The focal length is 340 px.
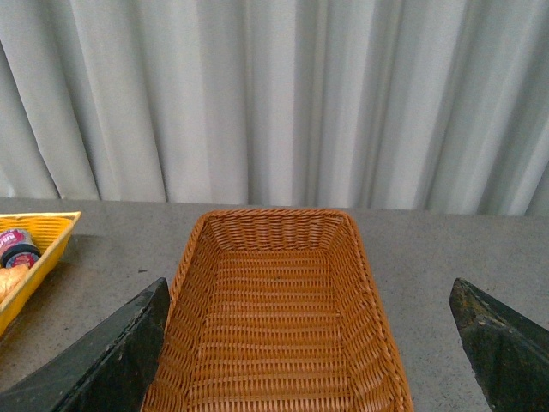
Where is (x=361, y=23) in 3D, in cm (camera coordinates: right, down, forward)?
(13.8, -29.8, 54.2)

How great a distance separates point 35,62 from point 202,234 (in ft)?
1.334

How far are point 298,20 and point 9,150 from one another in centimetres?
60.4

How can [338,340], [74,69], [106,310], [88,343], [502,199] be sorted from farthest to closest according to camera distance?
[502,199], [74,69], [106,310], [338,340], [88,343]

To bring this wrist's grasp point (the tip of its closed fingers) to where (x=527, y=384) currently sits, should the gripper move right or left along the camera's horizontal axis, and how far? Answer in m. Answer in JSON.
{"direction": "right", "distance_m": 0.046}

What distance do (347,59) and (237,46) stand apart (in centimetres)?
18.8

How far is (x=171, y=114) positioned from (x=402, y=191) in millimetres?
478

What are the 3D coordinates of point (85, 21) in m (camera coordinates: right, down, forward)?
(-0.292, -0.291, 0.520)

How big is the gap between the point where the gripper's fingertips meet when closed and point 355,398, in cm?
30.8

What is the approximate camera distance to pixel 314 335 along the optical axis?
41.4 centimetres

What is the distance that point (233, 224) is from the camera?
548 millimetres

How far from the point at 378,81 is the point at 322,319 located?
1.391 ft

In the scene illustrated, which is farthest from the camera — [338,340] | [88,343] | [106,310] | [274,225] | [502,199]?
[502,199]

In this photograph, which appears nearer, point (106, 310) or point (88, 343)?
point (88, 343)

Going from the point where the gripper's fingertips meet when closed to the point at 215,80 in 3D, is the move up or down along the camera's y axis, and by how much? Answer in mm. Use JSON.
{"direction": "up", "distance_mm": 244}

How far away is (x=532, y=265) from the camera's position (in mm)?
547

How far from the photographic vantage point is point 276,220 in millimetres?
546

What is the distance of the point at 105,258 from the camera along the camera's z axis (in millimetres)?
559

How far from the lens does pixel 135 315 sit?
3.13 inches

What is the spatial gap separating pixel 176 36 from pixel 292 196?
355 mm

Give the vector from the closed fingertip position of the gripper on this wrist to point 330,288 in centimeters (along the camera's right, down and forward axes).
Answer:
(7.1, 8.8, 38.1)

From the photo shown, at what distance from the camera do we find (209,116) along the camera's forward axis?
0.610 meters

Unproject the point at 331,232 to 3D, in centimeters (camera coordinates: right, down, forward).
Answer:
(9.0, 3.5, 54.7)

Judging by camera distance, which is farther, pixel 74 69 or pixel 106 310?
pixel 74 69

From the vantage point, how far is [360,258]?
0.446m

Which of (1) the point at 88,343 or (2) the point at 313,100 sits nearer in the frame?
(1) the point at 88,343

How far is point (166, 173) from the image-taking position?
0.698 m
